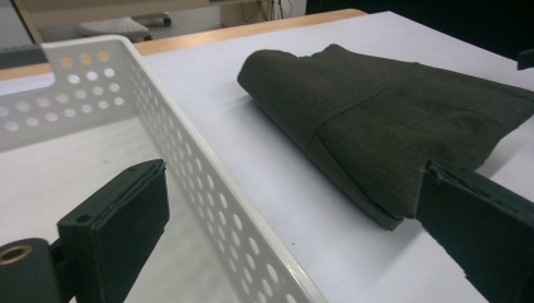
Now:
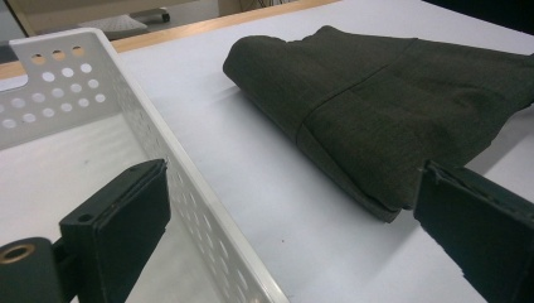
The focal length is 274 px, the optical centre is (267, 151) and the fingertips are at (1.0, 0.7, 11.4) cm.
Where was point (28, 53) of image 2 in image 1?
[58, 56]
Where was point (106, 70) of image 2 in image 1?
[128, 75]
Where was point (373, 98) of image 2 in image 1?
[380, 116]
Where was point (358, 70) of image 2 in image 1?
[366, 88]
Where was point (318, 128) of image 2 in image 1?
[329, 140]
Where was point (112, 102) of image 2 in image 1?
[130, 106]
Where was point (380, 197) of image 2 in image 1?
[387, 206]
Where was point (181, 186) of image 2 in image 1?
[211, 187]
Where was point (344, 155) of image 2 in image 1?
[353, 167]
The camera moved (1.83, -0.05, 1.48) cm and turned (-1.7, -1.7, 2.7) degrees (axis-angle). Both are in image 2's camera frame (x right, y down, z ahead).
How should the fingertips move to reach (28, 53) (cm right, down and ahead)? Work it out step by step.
Same point in image 1: (58, 56)
Lens distortion: small
Without the rotation = (58, 56) rotated by (1.7, 1.7, -2.7) degrees = (64, 59)
Shift in x = 64 - 28 = 36 px
Pixels from centre = 64 - 267 = -203 px
Depth = (focal length × move right - pixels from centre × move ahead) / shift = (274 × 1.83 - (-203) × 1.48) / 36 = (501.42 - (-300.44)) / 36 = 801.86 / 36 = 22.3 cm
Right of the camera = (x - centre x) × depth / focal length = (28 - 267) × 22.3 / 274 = -19.5 cm
Down from the camera = (y - centre y) × depth / focal length = (53 - 151) × 22.3 / 274 = -8.0 cm
Offset = (right, down, depth) - fingertips = (-19.5, -8.0, 22.3) - (1.0, 0.7, 11.4) = (-20.5, -8.7, 10.9) cm
Between the fingers? no
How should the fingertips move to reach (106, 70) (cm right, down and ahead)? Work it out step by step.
Same point in image 1: (128, 75)
Lens distortion: small
Without the rotation = (128, 75) rotated by (1.7, 1.7, -2.7) degrees = (133, 74)
Shift in x = 133 - 106 = 27 px
Pixels from centre = 133 - 267 = -134 px
Depth = (focal length × move right - pixels from centre × move ahead) / shift = (274 × 1.83 - (-134) × 1.48) / 27 = (501.42 - (-198.32)) / 27 = 699.74 / 27 = 25.9 cm
Right of the camera ≈ -15.3 cm
Down from the camera ≈ -7.8 cm
Offset = (right, down, depth) - fingertips = (-15.3, -7.8, 25.9) - (1.0, 0.7, 11.4) = (-16.3, -8.5, 14.5) cm
Between the fingers? no
